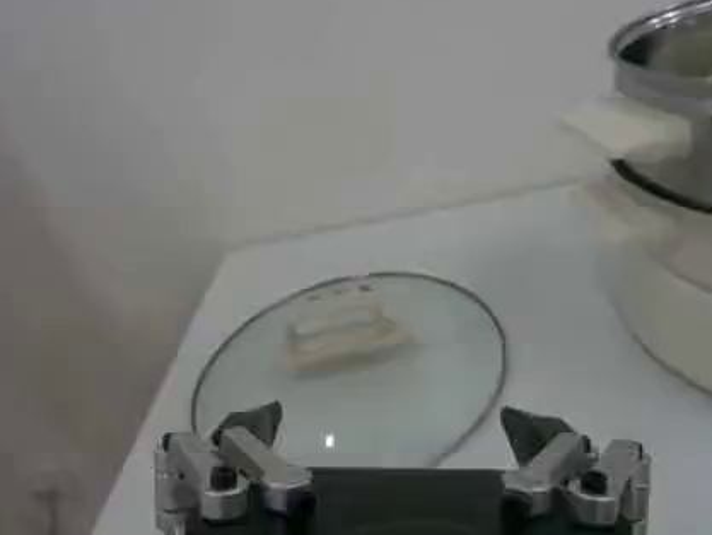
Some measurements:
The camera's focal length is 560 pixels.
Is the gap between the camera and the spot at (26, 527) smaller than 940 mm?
No.
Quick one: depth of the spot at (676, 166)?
Approx. 322 mm.
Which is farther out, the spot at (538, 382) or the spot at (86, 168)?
The spot at (86, 168).
